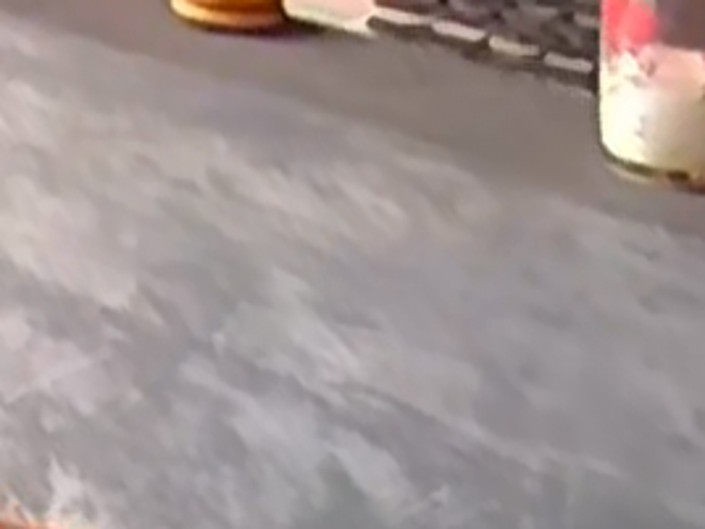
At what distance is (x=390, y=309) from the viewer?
2.322 ft

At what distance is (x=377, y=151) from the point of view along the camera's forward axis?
2.257 feet

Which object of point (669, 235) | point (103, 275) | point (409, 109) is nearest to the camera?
point (669, 235)

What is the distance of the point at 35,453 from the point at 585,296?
29.1cm

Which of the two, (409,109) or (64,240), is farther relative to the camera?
(64,240)

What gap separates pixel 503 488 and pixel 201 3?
0.238 m

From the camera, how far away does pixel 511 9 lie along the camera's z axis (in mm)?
2290

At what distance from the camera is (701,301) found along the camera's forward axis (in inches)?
24.91

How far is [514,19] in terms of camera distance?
2288 mm

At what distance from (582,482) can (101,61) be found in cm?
25.7

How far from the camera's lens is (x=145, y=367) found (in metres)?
0.784

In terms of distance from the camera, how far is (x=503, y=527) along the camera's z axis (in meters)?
0.702

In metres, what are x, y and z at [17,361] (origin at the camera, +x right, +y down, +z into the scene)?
(-0.144, 0.042, 0.824)

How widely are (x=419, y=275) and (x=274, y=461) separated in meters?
0.115

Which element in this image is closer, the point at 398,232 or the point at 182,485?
the point at 398,232

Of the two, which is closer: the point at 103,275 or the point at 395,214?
the point at 395,214

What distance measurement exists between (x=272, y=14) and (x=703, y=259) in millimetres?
235

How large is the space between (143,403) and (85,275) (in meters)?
0.059

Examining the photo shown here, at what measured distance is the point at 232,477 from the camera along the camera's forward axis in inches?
30.48

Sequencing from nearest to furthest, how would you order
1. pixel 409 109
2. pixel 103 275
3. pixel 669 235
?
pixel 669 235
pixel 409 109
pixel 103 275

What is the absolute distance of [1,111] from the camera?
2.575 feet

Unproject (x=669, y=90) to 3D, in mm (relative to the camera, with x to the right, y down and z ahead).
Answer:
(111, -61, 641)

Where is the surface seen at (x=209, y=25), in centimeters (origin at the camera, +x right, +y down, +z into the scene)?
(-5.8, -9.7, 76.6)
